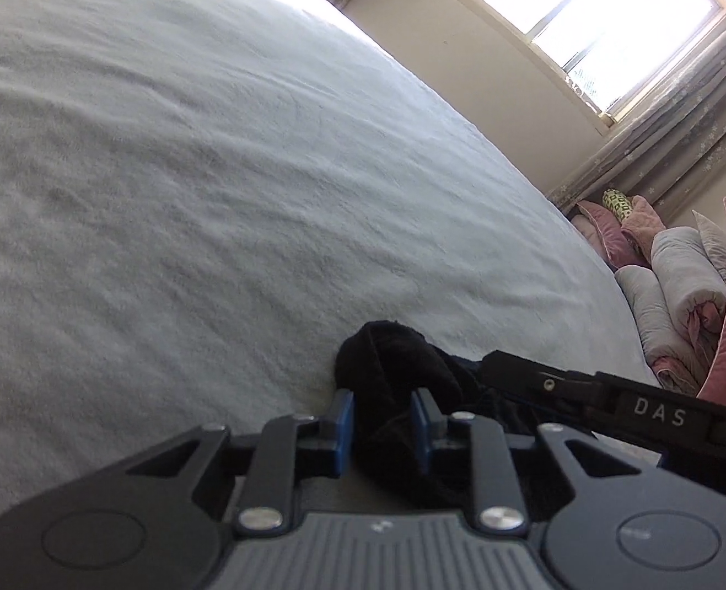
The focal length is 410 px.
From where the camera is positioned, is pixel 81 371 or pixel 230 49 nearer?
pixel 81 371

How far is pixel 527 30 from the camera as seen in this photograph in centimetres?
185.4

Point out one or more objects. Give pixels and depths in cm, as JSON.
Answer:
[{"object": "grey bedsheet", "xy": [192, 177], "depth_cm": 20.1}, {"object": "black T-shirt", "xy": [385, 370], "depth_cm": 17.7}]

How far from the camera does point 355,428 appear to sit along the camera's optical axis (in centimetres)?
15.9

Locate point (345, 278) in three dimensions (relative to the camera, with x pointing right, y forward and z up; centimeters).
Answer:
(-1.0, 23.1, 0.9)

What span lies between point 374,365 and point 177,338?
3.14 inches

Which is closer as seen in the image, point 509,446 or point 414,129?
point 509,446

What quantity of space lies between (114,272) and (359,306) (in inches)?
5.01

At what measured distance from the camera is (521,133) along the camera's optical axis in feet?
6.70

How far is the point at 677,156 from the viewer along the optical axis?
67.77 inches

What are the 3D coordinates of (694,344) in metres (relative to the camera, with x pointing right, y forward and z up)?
(0.765, 0.720, -0.112)

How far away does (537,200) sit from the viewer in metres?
1.03

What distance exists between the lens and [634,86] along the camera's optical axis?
1.81 meters

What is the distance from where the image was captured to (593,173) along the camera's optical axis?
1882 millimetres

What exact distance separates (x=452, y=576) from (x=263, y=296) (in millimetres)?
151

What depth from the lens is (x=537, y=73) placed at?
188.7cm

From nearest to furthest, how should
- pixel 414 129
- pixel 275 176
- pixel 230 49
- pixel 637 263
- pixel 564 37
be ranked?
pixel 275 176 < pixel 230 49 < pixel 414 129 < pixel 637 263 < pixel 564 37

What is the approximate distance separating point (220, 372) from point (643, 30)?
2.76 m
